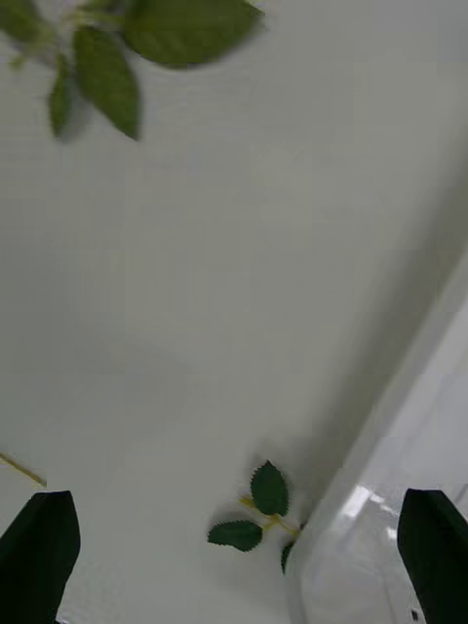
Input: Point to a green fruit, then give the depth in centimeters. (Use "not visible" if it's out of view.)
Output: not visible
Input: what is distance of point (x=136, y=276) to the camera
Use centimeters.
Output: 25.3
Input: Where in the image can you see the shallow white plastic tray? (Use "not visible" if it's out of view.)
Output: (x=389, y=546)
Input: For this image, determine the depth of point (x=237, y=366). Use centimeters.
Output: 25.3
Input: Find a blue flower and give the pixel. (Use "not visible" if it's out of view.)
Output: not visible
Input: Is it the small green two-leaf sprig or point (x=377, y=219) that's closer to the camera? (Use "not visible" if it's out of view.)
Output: point (x=377, y=219)
